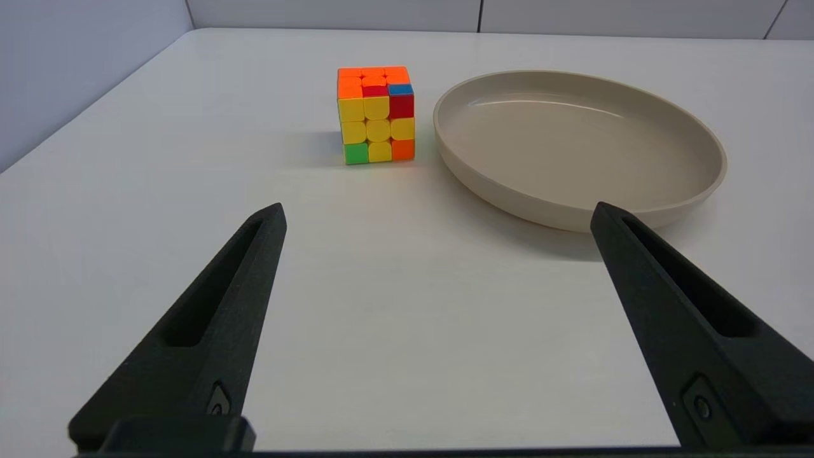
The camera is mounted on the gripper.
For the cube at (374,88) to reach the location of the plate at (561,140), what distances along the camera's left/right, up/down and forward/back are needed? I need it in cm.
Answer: Right 15.4 centimeters, down 2.8 centimeters, forward 4.7 centimeters.
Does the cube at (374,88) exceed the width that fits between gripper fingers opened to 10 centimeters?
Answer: No.
